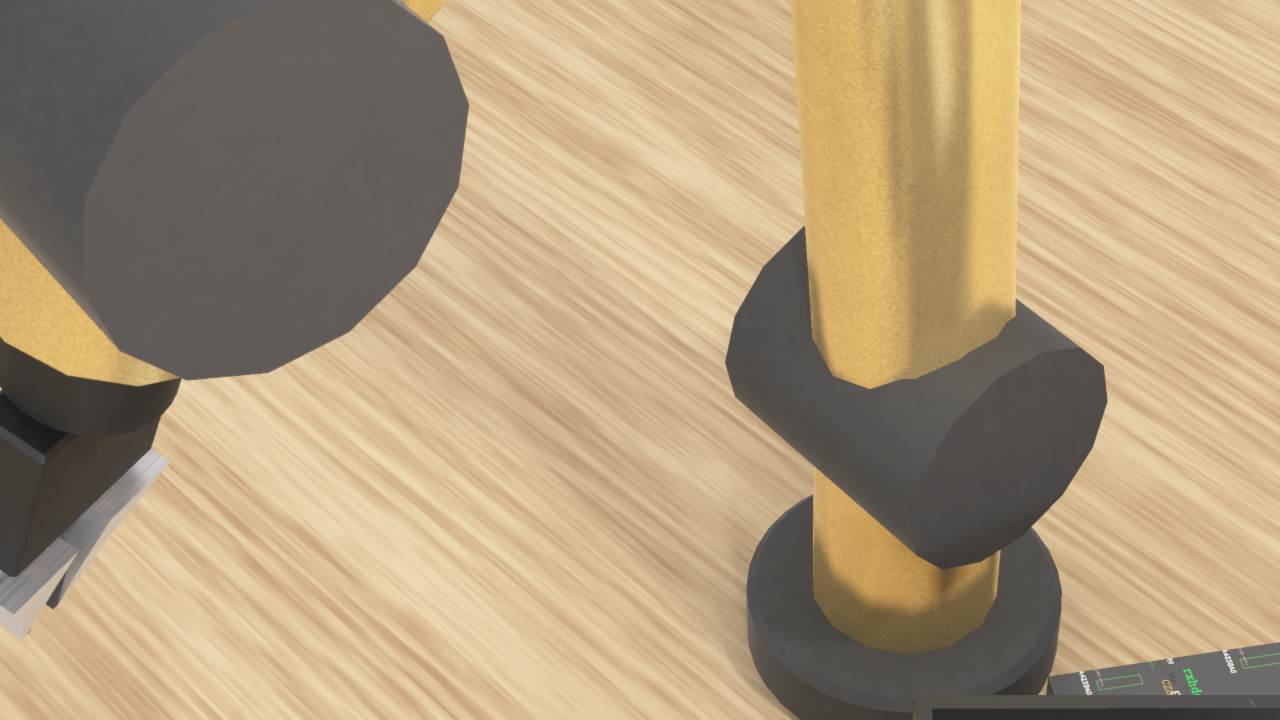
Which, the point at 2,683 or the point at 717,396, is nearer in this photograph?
the point at 2,683

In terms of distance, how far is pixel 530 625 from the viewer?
1.149m

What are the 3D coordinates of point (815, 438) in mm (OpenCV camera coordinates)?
(69, 31, 1006)

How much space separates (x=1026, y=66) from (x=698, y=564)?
412mm

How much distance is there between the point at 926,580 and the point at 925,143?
23.7 cm

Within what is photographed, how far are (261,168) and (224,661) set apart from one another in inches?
23.28

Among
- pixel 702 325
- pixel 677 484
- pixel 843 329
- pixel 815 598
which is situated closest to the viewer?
pixel 843 329

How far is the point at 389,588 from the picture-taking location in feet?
3.833

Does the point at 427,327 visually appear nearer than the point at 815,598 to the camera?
No

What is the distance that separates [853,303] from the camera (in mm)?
952

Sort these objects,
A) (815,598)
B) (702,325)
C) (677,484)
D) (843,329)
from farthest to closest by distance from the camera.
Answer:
1. (702,325)
2. (677,484)
3. (815,598)
4. (843,329)

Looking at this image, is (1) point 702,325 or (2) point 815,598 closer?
(2) point 815,598

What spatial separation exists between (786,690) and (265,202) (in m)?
0.555

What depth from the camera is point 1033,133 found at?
1388mm

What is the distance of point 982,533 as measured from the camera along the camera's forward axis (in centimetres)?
101.4

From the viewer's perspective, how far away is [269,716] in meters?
1.117

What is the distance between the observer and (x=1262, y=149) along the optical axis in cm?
137.1

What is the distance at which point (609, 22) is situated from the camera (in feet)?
4.840

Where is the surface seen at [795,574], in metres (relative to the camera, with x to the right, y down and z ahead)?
(0.068, 0.094, 1.119)

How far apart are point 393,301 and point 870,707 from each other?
371 millimetres

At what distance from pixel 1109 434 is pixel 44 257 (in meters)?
0.725

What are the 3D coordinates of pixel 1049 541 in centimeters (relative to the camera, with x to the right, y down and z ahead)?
(18.8, 8.3, 117.4)

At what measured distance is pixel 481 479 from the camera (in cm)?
121.6
